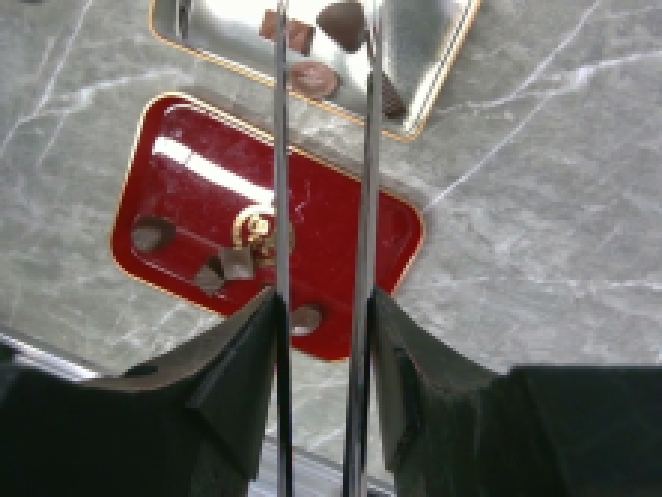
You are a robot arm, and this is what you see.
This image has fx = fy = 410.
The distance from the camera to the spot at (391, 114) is 30.6 cm.
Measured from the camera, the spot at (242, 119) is 31.3 cm away.
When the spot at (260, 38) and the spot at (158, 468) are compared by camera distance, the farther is the spot at (260, 38).
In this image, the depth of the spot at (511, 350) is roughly 37.8 cm.
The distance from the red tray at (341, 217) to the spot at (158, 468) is 29.1 cm.
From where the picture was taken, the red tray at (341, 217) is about 34.3 cm away.
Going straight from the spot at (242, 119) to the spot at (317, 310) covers 17.1 cm.
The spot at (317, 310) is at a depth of 36.3 cm.
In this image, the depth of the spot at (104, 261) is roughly 37.9 cm.
